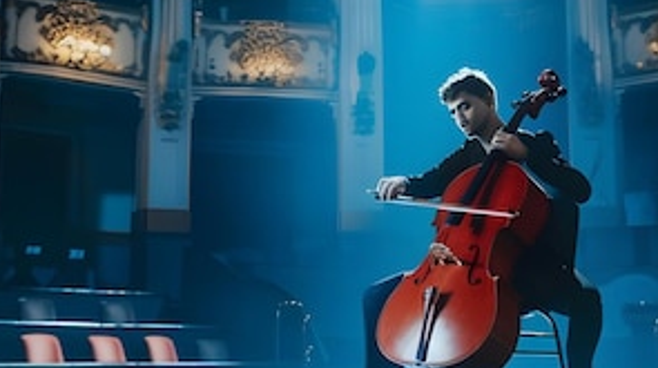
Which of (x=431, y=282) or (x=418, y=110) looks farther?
(x=418, y=110)

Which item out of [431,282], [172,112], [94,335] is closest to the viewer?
[431,282]

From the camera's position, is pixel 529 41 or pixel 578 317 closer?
pixel 578 317

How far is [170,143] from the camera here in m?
18.1

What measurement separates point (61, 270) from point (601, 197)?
748cm

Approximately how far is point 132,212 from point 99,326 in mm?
5726

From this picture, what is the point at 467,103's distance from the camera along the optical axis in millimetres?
5084

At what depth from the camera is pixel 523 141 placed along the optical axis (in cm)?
480

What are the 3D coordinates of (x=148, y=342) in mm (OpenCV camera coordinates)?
(-1775, 1554, 12986)

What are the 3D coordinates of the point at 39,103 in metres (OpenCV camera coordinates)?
(-4.18, -1.15, 18.88)

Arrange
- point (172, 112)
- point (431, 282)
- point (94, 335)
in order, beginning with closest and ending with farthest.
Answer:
1. point (431, 282)
2. point (94, 335)
3. point (172, 112)

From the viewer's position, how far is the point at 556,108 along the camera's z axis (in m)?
19.6

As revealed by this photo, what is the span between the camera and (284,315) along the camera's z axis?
15.1m

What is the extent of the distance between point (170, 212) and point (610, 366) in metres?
6.41

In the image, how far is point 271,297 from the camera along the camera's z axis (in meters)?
15.2

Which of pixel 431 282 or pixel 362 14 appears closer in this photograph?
pixel 431 282

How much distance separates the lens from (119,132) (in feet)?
64.6

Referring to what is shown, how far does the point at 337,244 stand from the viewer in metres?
18.6

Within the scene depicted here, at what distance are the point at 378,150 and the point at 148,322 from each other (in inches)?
204

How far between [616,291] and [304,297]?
3831 mm

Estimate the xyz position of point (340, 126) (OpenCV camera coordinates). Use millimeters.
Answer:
(156, -821, 18727)

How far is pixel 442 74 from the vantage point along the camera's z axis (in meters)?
19.8

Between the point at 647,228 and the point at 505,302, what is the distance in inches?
533
